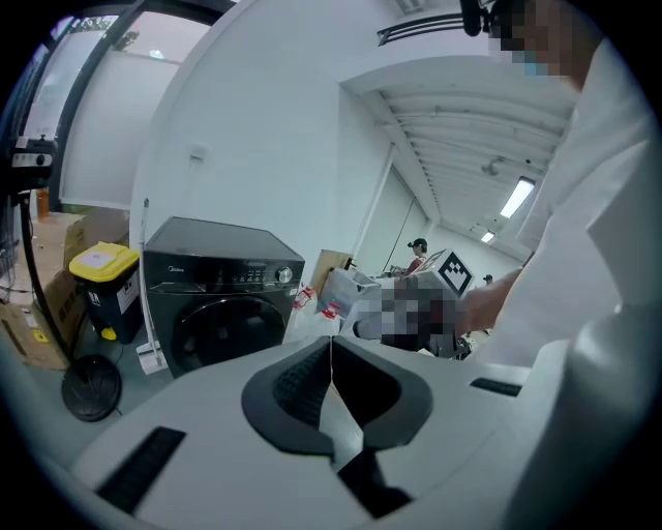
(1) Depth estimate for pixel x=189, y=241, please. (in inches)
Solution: About 17.0 in.
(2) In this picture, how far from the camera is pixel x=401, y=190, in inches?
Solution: About 108.2 in.
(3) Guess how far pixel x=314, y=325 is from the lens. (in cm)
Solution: About 115.6 cm.
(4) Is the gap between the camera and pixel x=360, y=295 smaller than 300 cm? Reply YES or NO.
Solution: YES.
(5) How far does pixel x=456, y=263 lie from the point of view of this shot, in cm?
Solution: About 19.4 cm.
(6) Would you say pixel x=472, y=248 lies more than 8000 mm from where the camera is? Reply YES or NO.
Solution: NO.
